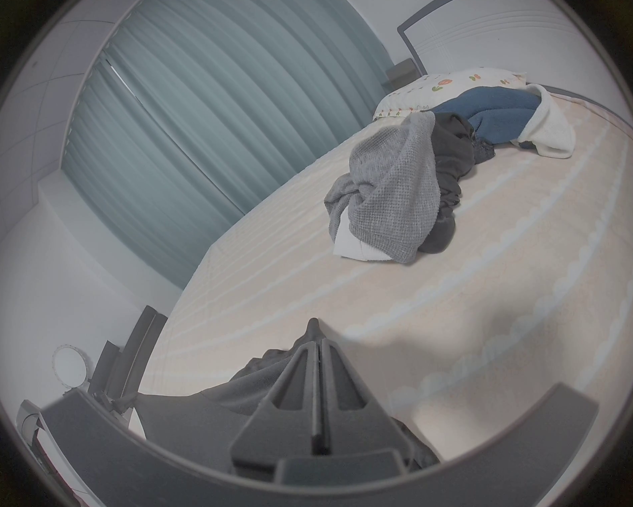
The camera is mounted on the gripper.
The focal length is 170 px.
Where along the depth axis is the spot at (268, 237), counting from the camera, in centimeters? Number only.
53.6
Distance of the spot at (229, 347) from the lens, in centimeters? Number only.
28.3
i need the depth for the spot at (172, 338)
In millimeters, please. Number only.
540
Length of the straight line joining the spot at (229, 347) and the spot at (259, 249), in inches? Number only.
11.8
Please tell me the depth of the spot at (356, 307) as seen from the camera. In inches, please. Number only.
7.7
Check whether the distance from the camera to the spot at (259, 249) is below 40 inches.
Yes
